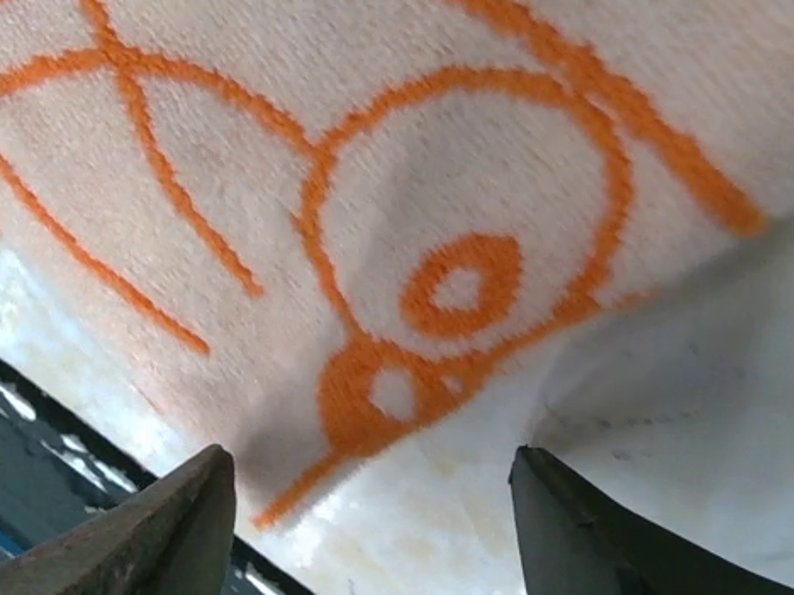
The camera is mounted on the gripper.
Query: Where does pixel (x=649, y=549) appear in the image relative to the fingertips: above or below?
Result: below
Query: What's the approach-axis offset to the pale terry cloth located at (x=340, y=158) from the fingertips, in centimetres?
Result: 2.2 centimeters
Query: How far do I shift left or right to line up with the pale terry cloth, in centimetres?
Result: 0.5 centimeters left
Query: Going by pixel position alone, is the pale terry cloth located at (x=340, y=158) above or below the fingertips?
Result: above
